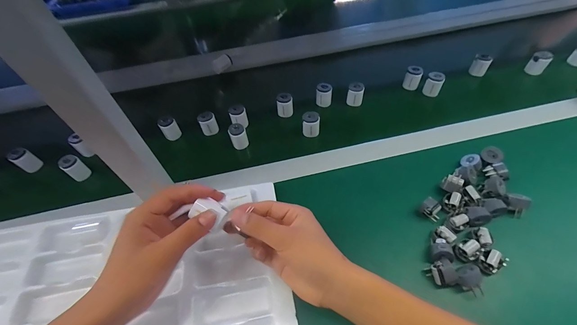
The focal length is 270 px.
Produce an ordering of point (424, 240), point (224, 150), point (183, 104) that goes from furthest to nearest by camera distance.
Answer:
point (183, 104) → point (224, 150) → point (424, 240)

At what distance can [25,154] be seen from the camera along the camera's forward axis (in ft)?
1.51

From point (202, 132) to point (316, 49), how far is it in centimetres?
47.2

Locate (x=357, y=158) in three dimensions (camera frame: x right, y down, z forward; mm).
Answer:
(117, -7, 460)

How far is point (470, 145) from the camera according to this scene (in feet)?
1.52

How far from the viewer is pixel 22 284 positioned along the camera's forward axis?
33.9 cm

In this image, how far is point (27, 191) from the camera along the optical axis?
0.45 m

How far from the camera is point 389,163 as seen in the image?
45.5cm

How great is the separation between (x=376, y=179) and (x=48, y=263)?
0.48m

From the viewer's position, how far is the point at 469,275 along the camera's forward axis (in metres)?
0.32

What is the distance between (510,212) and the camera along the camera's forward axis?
380 mm

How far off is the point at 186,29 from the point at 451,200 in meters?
0.96

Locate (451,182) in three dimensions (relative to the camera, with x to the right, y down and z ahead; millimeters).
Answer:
(237, 29, 394)

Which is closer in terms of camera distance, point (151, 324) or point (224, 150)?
point (151, 324)

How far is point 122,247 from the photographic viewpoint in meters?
0.26

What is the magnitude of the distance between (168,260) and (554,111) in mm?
662

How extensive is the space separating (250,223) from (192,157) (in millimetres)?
301

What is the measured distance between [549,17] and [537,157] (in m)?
1.25

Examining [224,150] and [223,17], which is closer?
[224,150]

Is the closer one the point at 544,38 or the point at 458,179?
the point at 458,179

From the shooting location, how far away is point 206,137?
1.758ft

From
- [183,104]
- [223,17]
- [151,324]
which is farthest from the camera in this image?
[223,17]

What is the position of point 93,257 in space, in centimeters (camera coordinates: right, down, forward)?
(-26.4, 12.8, 36.7)
